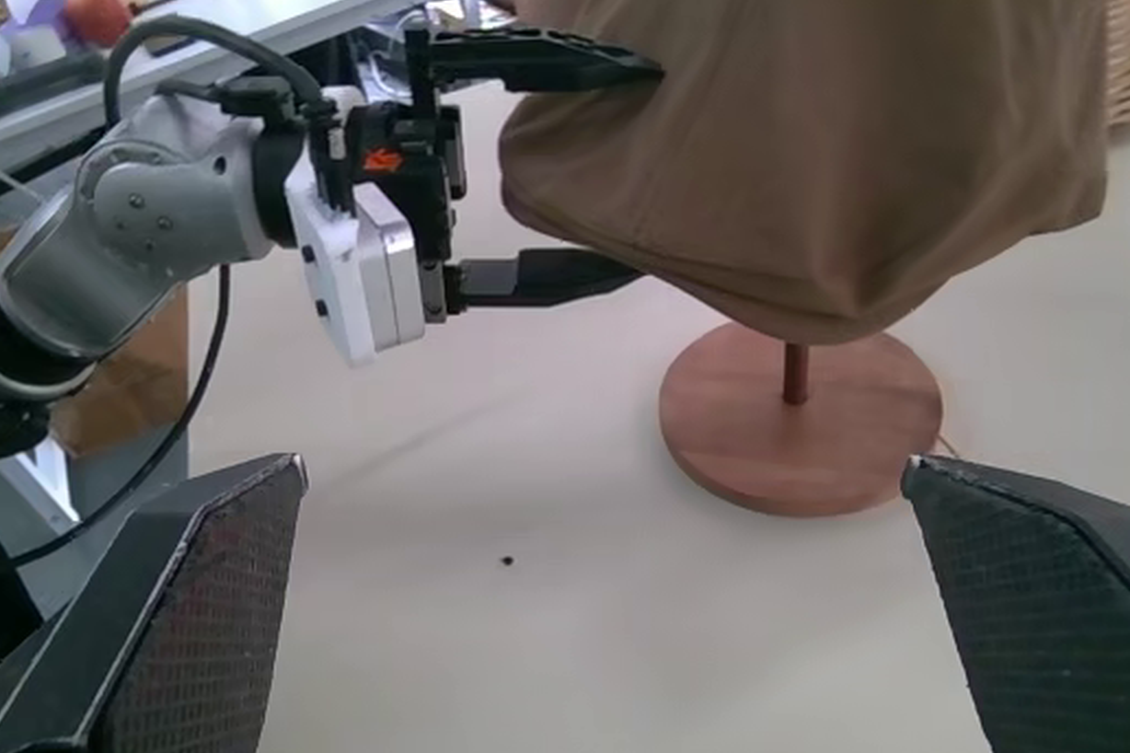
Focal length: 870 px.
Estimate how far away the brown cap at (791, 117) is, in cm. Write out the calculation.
Physical size ≈ 21.1 cm
Edges: (511, 117), (1107, 117)
Size in pixels = 1107 − 511 = 596 px
Depth = focal length × physical size / size in pixels = 870 × 21.1 / 596 = 30.8 cm
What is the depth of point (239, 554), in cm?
8.2
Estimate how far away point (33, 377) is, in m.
0.397
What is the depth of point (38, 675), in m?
0.061
